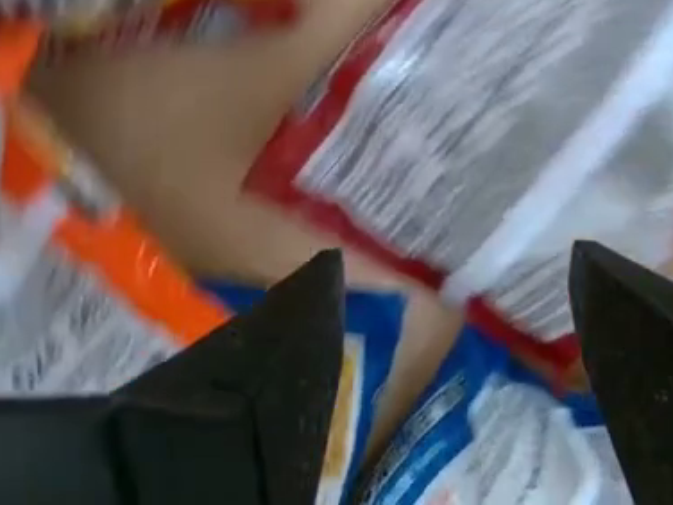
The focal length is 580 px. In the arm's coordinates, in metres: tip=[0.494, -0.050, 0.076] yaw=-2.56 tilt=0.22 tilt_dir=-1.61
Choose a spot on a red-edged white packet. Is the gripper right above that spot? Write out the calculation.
Red-edged white packet: pixel (541, 111)
Where the gripper would land: (393, 193)
Error right in the picture ≈ 0.048 m
Error up in the picture ≈ 0.026 m
Picture right, in the arm's axes = (cos(yaw), sin(yaw)) = (cos(-2.56), sin(-2.56)) = (-0.836, -0.549)
Picture up, in the arm's axes = (-sin(yaw), cos(yaw)) = (0.549, -0.836)
Move = error right × picture right + error up × picture up = 0.048 × (-0.836, -0.549) + 0.026 × (0.549, -0.836) = (-0.026, -0.048) m
Target = tip + move = (0.494, -0.050) + (-0.026, -0.048) = (0.468, -0.098) m
Distance to move = √((-0.026)² + (-0.048)²) = 0.055 m
Lined up (within 0.02 m)? 0.055 ≥ 0.02, so no
